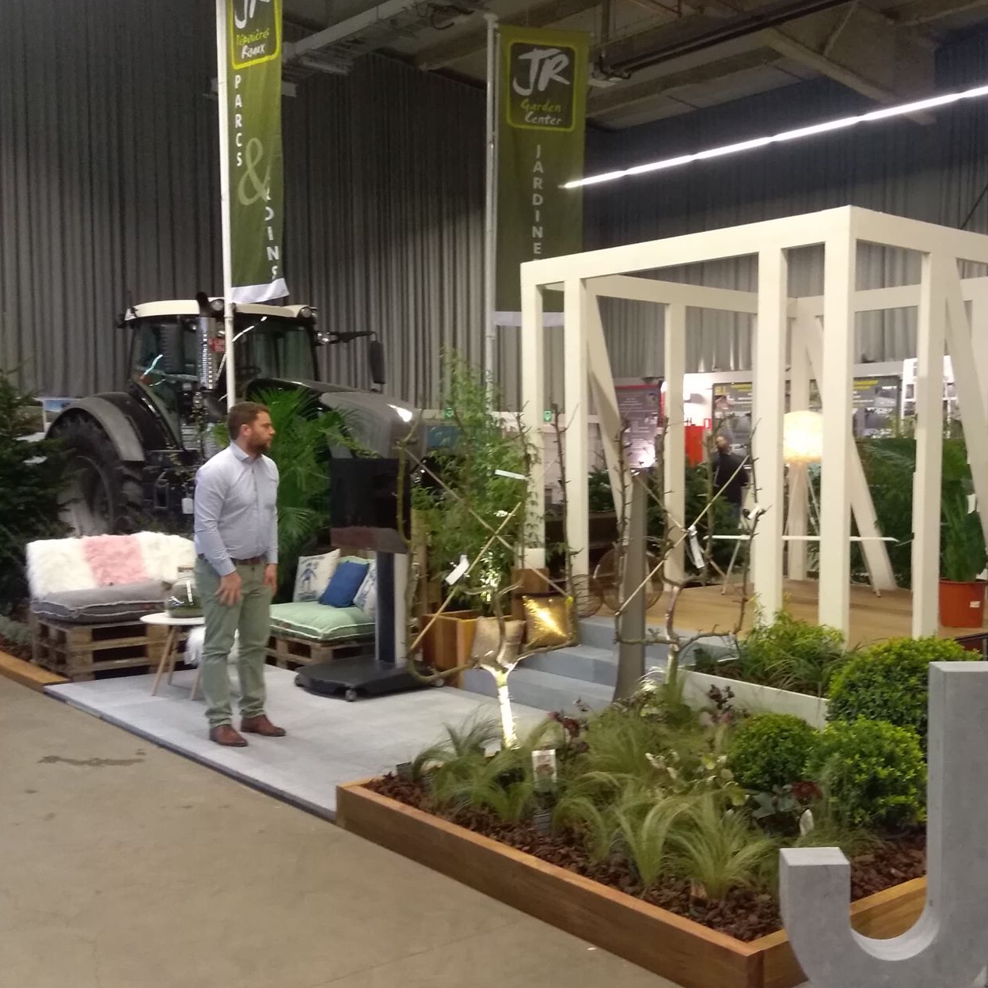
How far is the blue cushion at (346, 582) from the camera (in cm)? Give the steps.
Opposite edges: (355, 557), (333, 607)
Actual size ≈ 35.3 cm
Size in pixels = √((355 - 333)² + (607 - 557)²) = 55 px
Focal length ≈ 1190 px
Depth = focal length × actual size / size in pixels = 1190 × 35.3 / 55 = 763.8 cm
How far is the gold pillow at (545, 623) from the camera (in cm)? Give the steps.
Opposite edges: (548, 596), (548, 648)
Actual size ≈ 29.5 cm
Size in pixels = 648 - 596 = 52 px
Depth = focal length × actual size / size in pixels = 1190 × 29.5 / 52 = 675.1 cm
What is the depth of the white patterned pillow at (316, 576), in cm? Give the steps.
Opposite edges: (315, 554), (315, 600)
Actual size ≈ 30.9 cm
Size in pixels = 600 - 554 = 46 px
Depth = focal length × actual size / size in pixels = 1190 × 30.9 / 46 = 799.4 cm
